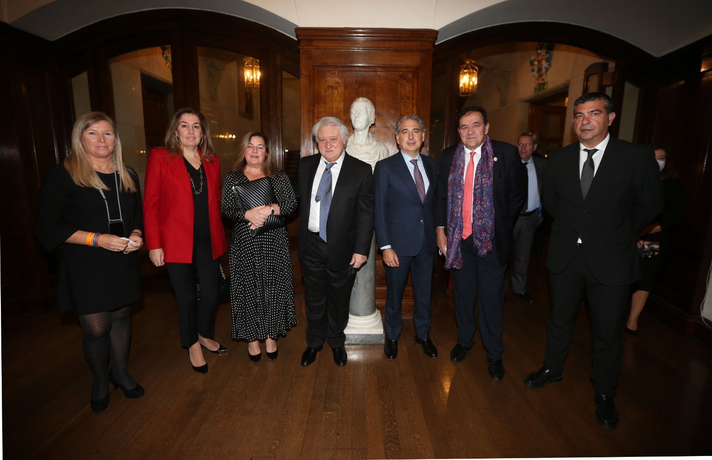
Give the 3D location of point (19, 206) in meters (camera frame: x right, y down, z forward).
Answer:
(-3.72, -0.26, 4.02)

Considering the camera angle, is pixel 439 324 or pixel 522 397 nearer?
pixel 522 397

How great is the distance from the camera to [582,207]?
2344 millimetres

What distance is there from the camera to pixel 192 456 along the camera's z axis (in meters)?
2.06

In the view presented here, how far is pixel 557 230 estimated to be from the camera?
2.50 m

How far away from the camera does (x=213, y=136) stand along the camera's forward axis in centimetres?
591

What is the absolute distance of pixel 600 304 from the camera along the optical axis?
2359mm

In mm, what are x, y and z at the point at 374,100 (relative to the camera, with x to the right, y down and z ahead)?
(196, -1371, 3871)

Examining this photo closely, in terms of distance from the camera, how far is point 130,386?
2.59 m

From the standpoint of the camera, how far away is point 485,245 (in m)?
2.70

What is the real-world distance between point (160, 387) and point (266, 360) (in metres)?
0.80

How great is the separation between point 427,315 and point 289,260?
1.27 metres

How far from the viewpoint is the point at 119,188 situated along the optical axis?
238cm

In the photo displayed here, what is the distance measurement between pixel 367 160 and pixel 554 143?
7201 mm

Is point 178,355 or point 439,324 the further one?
point 439,324

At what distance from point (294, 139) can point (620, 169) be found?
28.8 ft

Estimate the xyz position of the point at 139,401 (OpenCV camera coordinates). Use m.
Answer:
(-1.51, 1.20, 2.55)

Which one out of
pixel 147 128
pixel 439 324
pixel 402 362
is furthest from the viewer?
pixel 147 128

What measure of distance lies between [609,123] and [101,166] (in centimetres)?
324

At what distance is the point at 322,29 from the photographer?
12.1 ft

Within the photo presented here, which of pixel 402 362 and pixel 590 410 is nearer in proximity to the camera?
pixel 590 410

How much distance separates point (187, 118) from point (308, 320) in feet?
5.83

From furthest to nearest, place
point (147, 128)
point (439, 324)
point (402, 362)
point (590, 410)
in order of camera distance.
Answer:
1. point (147, 128)
2. point (439, 324)
3. point (402, 362)
4. point (590, 410)
